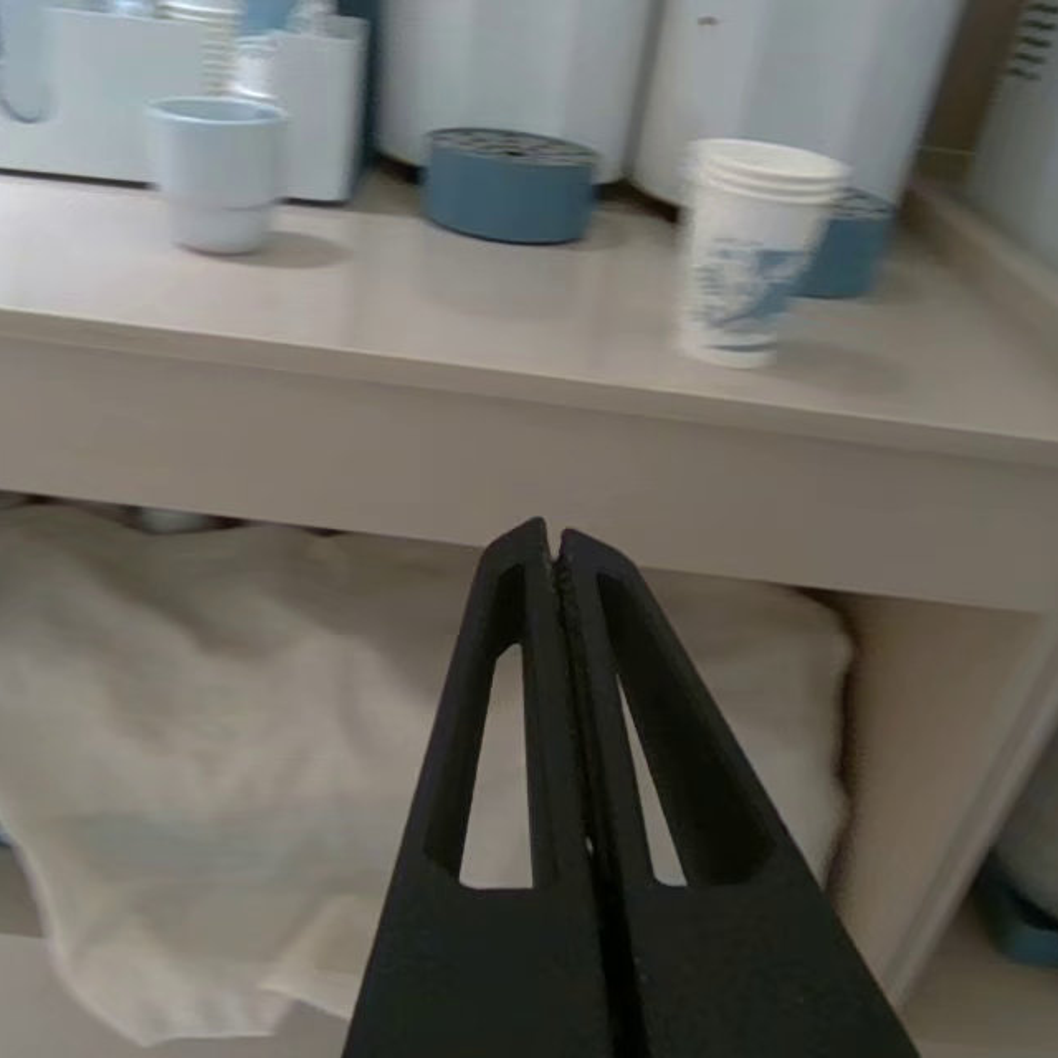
Question: Does dragging the white cloth at pixel (x=190, y=675) rightward take it away from the middle of the image?
Answer: no

Question: To tow the paper cup further from the centre of the photo, which side of it should the rope be tied to, right or left?
Answer: right

Question: Would lifting the paper cup straight up in the picture leave it on the left side of the image?
Answer: no

